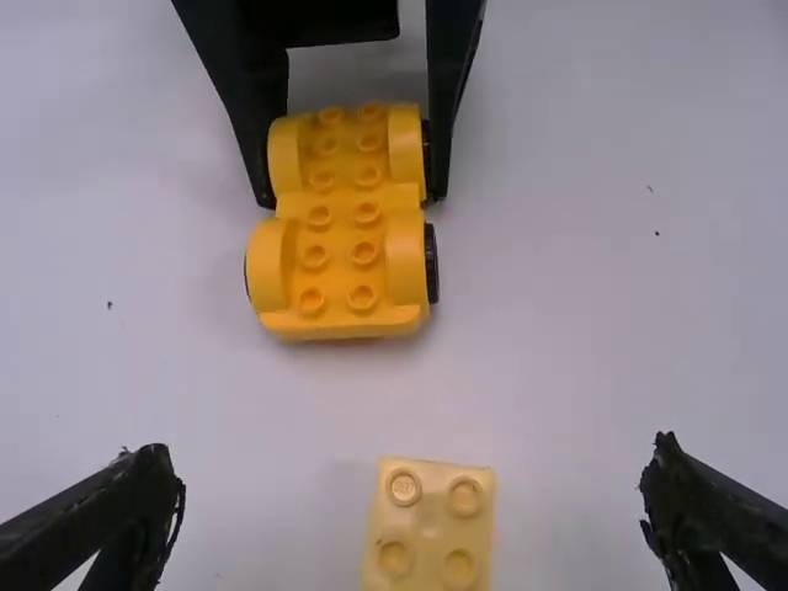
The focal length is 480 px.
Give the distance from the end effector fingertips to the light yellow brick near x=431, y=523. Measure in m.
0.039
